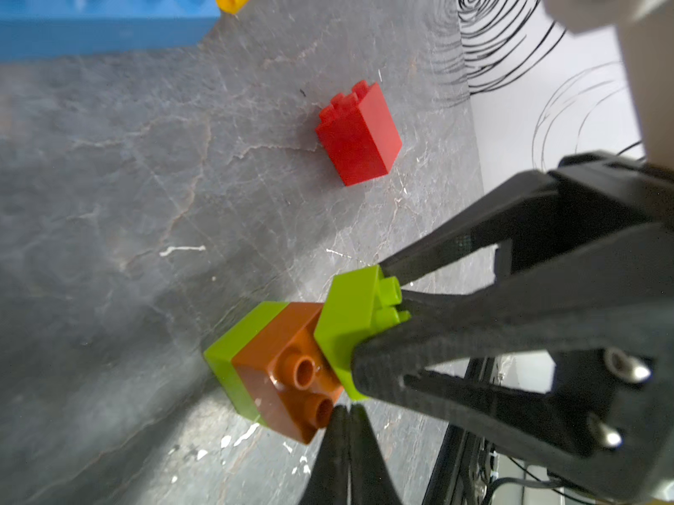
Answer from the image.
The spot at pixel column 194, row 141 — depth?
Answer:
around 11 centimetres
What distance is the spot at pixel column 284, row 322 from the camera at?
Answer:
around 10 centimetres
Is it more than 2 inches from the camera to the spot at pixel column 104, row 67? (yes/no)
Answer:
yes
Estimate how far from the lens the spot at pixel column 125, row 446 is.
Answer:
around 9 centimetres
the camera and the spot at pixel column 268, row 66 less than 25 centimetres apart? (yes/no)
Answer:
yes
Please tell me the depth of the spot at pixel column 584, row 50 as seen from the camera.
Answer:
around 43 centimetres
